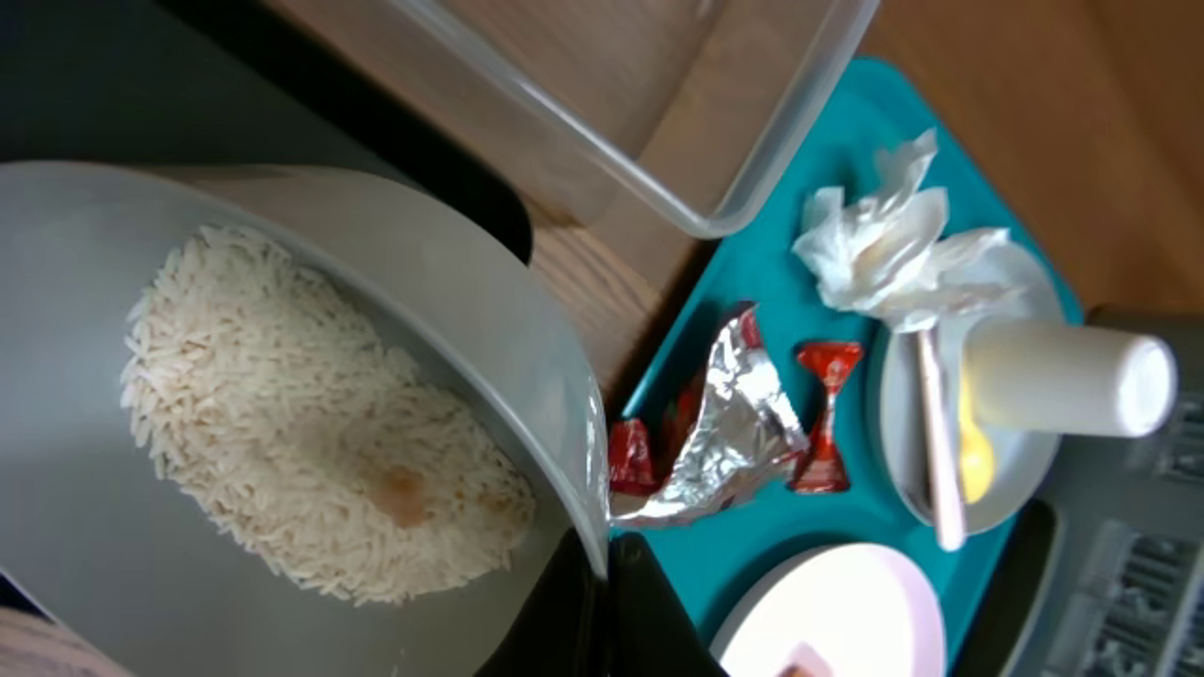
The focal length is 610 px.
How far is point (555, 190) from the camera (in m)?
0.275
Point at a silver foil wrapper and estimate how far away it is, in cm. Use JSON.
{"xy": [745, 444], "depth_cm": 30.0}
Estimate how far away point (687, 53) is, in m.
0.300
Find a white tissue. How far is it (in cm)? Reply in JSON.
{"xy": [875, 256], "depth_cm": 30.5}
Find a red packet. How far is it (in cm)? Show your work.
Position in the image: (830, 360)
Endpoints: (821, 491), (830, 343)
Span in the image = sqrt((830 - 821)^2 + (491 - 343)^2) = 148 px
Actual span ≈ 8.1 cm
Depth = focal length * actual span / span in the image = 610 * 8.1 / 148 = 33.4 cm
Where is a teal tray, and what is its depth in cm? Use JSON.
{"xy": [717, 553], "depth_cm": 32.3}
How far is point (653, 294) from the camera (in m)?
0.301
